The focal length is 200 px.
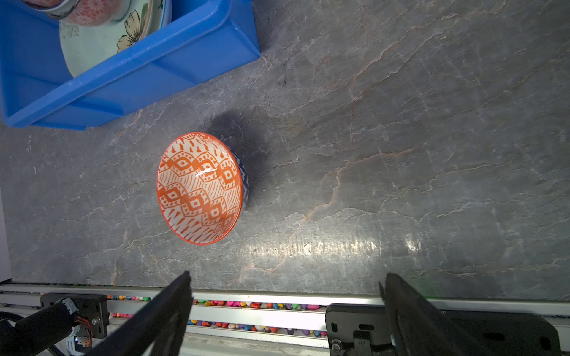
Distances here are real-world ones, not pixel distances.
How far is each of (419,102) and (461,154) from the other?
6.1 centimetres

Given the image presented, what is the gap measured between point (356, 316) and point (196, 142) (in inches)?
10.11

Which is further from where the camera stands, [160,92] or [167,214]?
[160,92]

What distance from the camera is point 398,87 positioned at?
0.207 m

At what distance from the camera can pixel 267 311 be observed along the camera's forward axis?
0.265 meters

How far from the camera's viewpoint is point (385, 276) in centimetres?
21.6

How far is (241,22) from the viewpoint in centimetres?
20.2

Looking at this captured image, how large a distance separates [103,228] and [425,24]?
551mm

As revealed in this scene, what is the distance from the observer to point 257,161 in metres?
0.260

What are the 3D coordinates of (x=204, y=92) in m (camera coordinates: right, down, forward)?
(-0.119, -0.105, 0.283)

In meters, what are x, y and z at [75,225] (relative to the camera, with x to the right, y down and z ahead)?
(-0.416, 0.099, 0.391)

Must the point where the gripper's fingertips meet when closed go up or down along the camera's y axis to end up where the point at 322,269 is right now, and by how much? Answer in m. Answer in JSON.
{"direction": "down", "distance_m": 0.058}

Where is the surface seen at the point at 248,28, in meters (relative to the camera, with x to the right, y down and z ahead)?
(-0.044, -0.147, 0.220)

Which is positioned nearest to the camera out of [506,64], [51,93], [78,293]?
[506,64]

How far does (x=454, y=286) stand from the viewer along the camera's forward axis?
7.74 inches

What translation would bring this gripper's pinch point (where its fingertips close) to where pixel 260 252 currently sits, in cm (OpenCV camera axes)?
(-3.5, 4.9, 16.8)

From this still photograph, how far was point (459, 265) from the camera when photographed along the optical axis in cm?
19.5

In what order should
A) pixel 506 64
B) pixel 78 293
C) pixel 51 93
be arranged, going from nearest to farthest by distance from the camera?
pixel 506 64 < pixel 51 93 < pixel 78 293

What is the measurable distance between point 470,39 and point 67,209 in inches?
26.45

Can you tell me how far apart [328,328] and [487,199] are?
201mm

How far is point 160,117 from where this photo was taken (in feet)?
1.022

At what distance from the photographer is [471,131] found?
0.189 metres

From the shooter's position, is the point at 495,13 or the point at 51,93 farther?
the point at 51,93

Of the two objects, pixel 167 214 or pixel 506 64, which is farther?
pixel 167 214

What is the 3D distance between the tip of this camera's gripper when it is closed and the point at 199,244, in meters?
0.161

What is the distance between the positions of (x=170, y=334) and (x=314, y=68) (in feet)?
0.800

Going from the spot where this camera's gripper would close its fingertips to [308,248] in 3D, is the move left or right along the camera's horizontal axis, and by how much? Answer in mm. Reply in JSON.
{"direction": "right", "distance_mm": 25}
